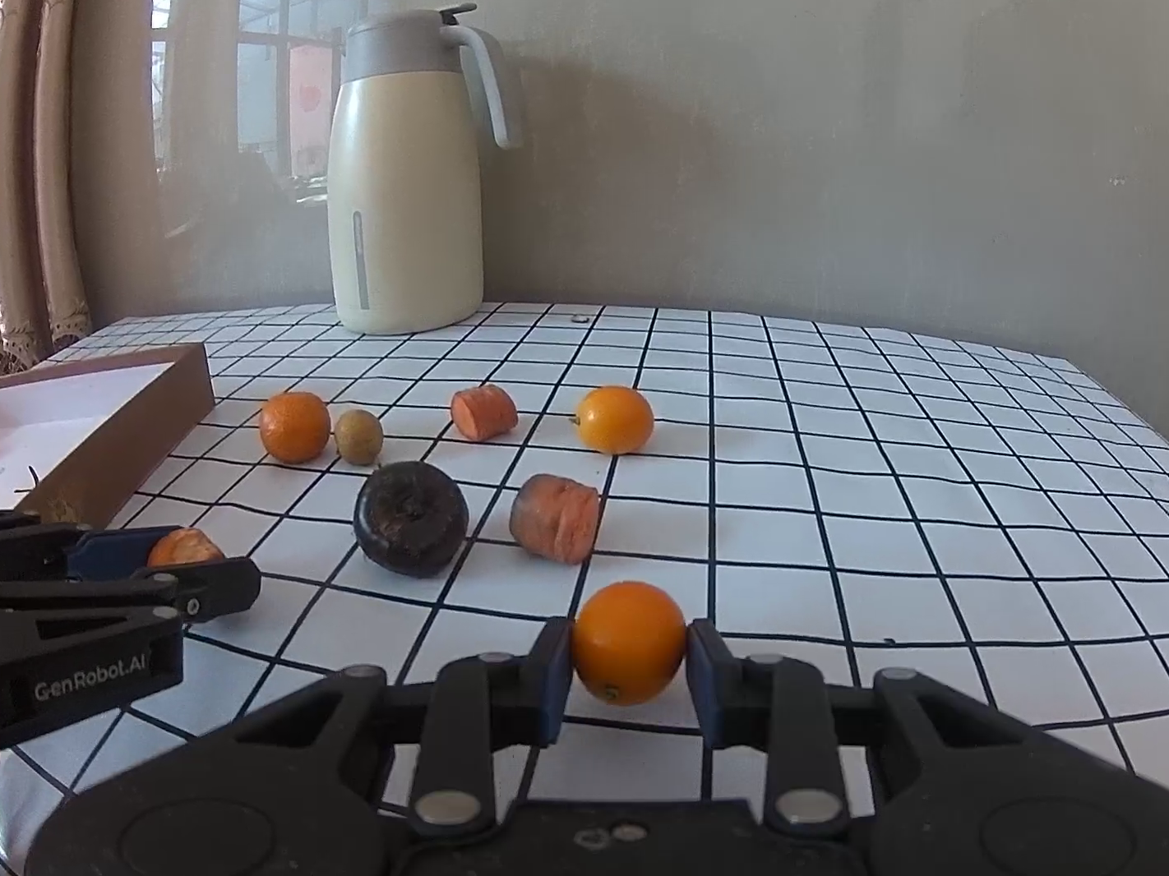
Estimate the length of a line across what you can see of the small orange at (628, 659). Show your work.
Physical size ~ 2.9 cm
Edges: (628, 581), (628, 704)
Apparent size = 704 - 581 = 123 px
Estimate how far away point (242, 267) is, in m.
0.570
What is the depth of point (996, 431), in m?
0.343
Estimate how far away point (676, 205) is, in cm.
50.7
